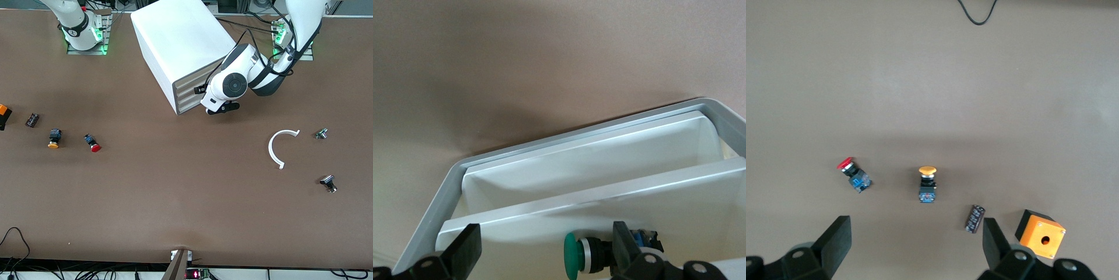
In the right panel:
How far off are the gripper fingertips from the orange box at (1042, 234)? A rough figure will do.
45 centimetres.
